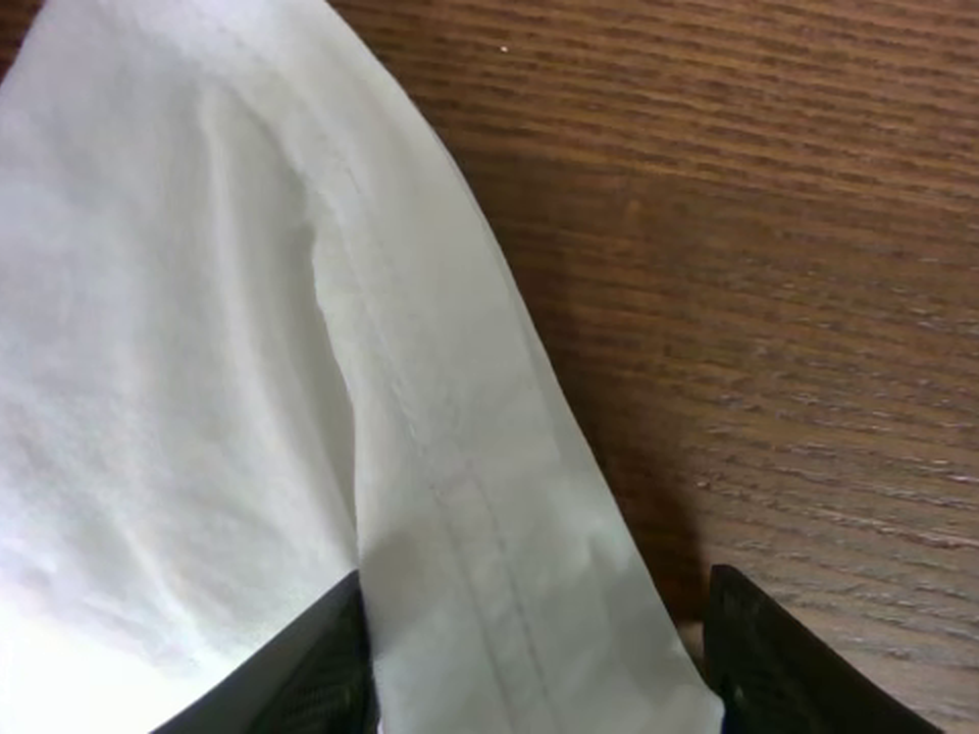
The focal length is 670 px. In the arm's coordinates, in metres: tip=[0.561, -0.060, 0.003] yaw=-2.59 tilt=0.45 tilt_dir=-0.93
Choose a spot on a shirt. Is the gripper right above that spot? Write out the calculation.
Shirt: at (486, 531)
Spot straight below the gripper: (544, 597)
Gap right in the picture ~ -0.009 m
Gap up in the picture ~ 0.010 m
Picture right, in the arm's axes = (cos(yaw), sin(yaw)) = (cos(-2.59), sin(-2.59)) = (-0.852, -0.524)
Picture up, in the arm's axes = (-sin(yaw), cos(yaw)) = (0.524, -0.852)
Move = gap right * picture right + gap up * picture up = -0.009 * (-0.852, -0.524) + 0.010 * (0.524, -0.852) = (0.013, -0.004) m
Target = tip + move = (0.561, -0.060) + (0.013, -0.004) = (0.574, -0.064) m
Length of the move = sqrt(0.013**2 + (-0.004)**2) = 0.014 m
Lined up (within 0.02 m)? 0.014 < 0.02, so yes
